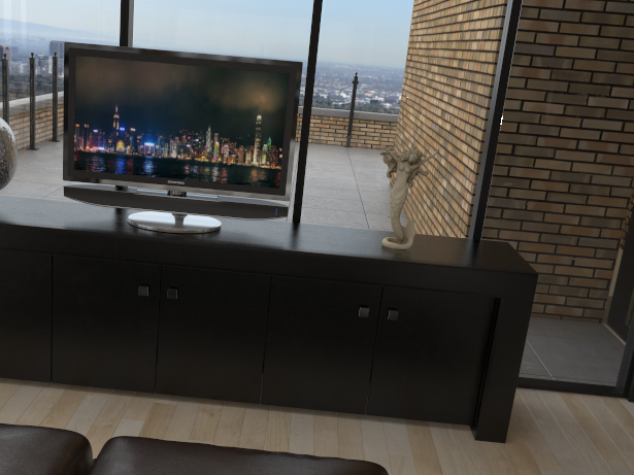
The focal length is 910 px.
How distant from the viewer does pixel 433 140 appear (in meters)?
4.40

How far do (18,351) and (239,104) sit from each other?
1.42m

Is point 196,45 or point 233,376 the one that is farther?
point 196,45

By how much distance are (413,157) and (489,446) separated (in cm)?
124

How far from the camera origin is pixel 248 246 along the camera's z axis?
12.1ft

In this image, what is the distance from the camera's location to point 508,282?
3713 millimetres

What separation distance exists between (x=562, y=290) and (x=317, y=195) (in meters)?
1.28

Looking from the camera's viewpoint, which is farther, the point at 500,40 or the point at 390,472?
the point at 500,40

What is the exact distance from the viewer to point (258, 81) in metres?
3.86

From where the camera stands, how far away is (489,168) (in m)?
4.36

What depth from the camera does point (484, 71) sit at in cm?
434

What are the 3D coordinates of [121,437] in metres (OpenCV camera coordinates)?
(-0.54, 0.55, 2.45)

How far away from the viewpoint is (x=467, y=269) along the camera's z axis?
3702 mm

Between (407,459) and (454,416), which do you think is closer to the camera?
(407,459)

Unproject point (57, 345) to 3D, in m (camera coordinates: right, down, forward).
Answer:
(-1.13, 0.46, 3.86)

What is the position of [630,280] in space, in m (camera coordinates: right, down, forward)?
(1.50, 0.22, 4.52)

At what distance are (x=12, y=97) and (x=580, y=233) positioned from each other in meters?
2.76

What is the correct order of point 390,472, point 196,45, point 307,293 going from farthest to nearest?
point 196,45 → point 307,293 → point 390,472

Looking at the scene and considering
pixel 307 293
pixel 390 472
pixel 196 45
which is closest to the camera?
pixel 390 472

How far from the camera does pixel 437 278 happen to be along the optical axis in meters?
3.71

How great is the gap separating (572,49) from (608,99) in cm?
28

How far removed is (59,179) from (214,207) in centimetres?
94

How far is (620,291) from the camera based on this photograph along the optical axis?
14.9ft
